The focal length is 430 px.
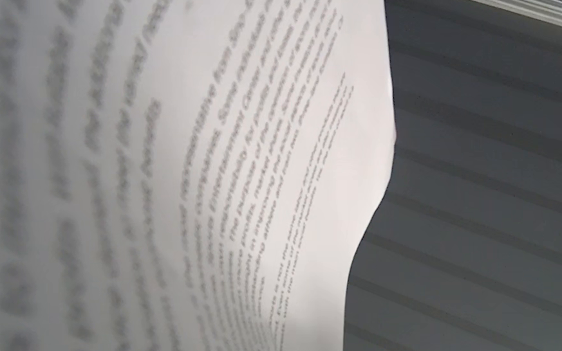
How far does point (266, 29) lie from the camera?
0.106 metres

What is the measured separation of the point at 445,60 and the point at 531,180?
0.182 m

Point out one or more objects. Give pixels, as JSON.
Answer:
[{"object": "sheet", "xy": [58, 206]}]

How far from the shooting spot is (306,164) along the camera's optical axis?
141mm

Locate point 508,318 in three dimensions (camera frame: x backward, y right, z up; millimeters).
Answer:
(-520, 282, -167)

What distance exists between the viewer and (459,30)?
61.3 cm

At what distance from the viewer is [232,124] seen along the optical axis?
0.099 metres

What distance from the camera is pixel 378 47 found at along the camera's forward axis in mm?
181

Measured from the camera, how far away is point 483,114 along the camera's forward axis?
1.914 feet

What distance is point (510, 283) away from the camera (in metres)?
0.530

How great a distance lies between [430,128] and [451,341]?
0.845 ft

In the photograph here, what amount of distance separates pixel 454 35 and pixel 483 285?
1.013 feet

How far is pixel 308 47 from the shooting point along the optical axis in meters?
0.129

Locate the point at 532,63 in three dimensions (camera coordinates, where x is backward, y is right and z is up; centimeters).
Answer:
(-59.2, 32.1, 12.8)

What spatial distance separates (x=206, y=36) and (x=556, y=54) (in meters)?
0.635
